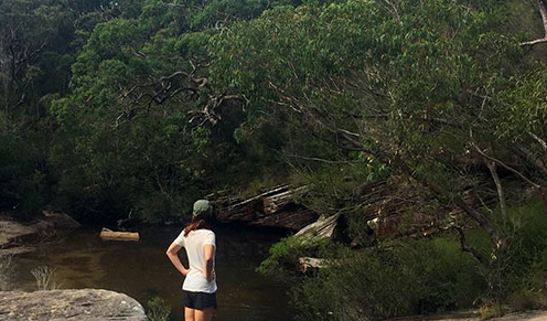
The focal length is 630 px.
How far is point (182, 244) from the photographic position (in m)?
5.57

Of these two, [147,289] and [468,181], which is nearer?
[468,181]

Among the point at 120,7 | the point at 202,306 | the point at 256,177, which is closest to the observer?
the point at 202,306

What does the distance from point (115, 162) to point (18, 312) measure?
1078 inches

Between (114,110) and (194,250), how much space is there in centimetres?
2740

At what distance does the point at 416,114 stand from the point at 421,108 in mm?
350

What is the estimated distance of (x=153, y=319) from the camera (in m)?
13.1

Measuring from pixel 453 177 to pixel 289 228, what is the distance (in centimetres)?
1326

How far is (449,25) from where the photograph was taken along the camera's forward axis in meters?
15.8

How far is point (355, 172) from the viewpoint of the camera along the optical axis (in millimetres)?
17938

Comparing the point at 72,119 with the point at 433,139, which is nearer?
the point at 433,139

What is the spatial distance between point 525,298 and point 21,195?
3031 cm

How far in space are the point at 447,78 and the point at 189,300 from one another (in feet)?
31.7

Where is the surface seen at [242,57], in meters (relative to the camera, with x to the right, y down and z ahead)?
(-0.79, -2.55, 15.76)

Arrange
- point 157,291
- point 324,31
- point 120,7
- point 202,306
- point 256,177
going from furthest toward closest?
1. point 120,7
2. point 256,177
3. point 157,291
4. point 324,31
5. point 202,306

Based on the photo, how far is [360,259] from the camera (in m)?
15.7

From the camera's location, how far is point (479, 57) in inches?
630

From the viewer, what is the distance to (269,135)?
31.8 metres

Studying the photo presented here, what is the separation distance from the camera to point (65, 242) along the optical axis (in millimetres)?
30190

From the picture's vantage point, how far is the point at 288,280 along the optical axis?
71.9ft

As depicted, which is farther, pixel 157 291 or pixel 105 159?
pixel 105 159

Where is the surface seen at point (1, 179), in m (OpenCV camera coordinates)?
(-15.65, 1.08, 35.72)

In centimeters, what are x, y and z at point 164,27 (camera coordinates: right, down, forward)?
(-687, -840, 3990)
